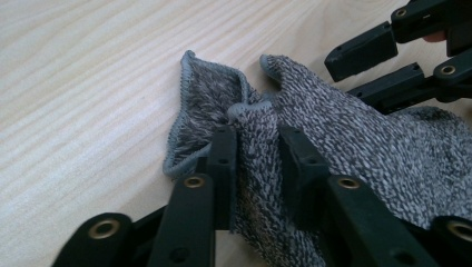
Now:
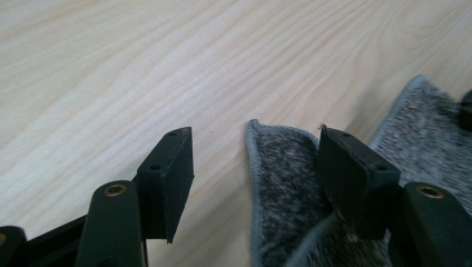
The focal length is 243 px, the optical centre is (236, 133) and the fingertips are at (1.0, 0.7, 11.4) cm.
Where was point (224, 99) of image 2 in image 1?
[159, 66]
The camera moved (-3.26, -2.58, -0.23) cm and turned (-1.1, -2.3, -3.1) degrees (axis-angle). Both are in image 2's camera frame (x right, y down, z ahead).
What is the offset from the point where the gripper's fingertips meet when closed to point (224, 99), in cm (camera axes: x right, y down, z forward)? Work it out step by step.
Match in image 1: (159, 66)
Lens distortion: small
Without the rotation = (159, 66) rotated by (1.1, 2.3, 3.1) degrees = (173, 58)
Parallax in x = 173 − 224 = -51 px
Pixels from centre = 173 − 236 = -63 px
Depth = (focal length × move right − pixels from centre × move ahead) ÷ parallax = (243 × (-3.26) − (-63) × (-0.23)) ÷ (-51) = (-792.18 − 14.49) ÷ (-51) = -806.67 ÷ (-51) = 15.8 cm
Right of the camera = (x − centre x) × depth ÷ focal length = (224 − 236) × 15.8 ÷ 243 = -0.8 cm
Down from the camera = (y − centre y) × depth ÷ focal length = (99 − 133) × 15.8 ÷ 243 = -2.2 cm
From the fingertips = (right, down, depth) − fingertips = (-0.8, -2.2, 15.8) − (1.0, 0.7, 11.4) = (-1.8, -2.9, 4.4) cm
If I closed now, would that point be between the fingertips? no
